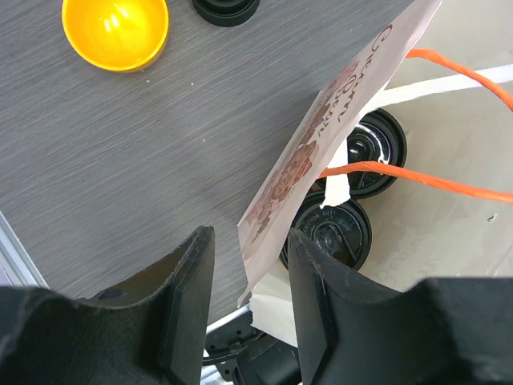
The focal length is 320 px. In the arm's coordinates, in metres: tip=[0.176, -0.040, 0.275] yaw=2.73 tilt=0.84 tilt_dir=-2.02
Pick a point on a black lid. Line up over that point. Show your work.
Black lid: pixel (220, 12)
Where the gripper would land: (244, 200)
Gap right in the image ≈ -0.029 m
Gap up in the image ≈ 0.225 m
Image right, in the arm's axes = (cos(yaw), sin(yaw)) = (cos(2.73), sin(2.73)) = (-0.916, 0.400)
Image up, in the arm's axes = (-sin(yaw), cos(yaw)) = (-0.400, -0.916)
Move = gap right × image right + gap up × image up = -0.029 × (-0.916, 0.400) + 0.225 × (-0.400, -0.916) = (-0.063, -0.218) m
Target = tip + move = (0.176, -0.040) + (-0.063, -0.218) = (0.113, -0.258) m
Distance to move = √((-0.063)² + (-0.218)²) = 0.227 m
Lined up before moving (within 0.02 m)? 0.227 ≥ 0.02, so no
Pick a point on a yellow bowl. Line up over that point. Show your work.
Yellow bowl: pixel (120, 35)
Where the gripper would land: (244, 200)
Gap right in the image ≈ -0.148 m
Gap up in the image ≈ 0.198 m
Image right, in the arm's axes = (cos(yaw), sin(yaw)) = (cos(2.73), sin(2.73)) = (-0.916, 0.400)
Image up, in the arm's axes = (-sin(yaw), cos(yaw)) = (-0.400, -0.916)
Move = gap right × image right + gap up × image up = -0.148 × (-0.916, 0.400) + 0.198 × (-0.400, -0.916) = (0.056, -0.241) m
Target = tip + move = (0.176, -0.040) + (0.056, -0.241) = (0.232, -0.281) m
Distance to move = √(0.056² + (-0.241)²) = 0.247 m
Lined up before moving (within 0.02 m)? 0.247 ≥ 0.02, so no
